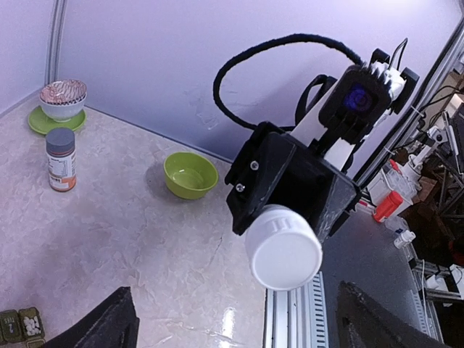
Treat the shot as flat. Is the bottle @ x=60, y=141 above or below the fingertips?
Above
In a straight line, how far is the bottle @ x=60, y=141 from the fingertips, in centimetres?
Roughly 38.1cm
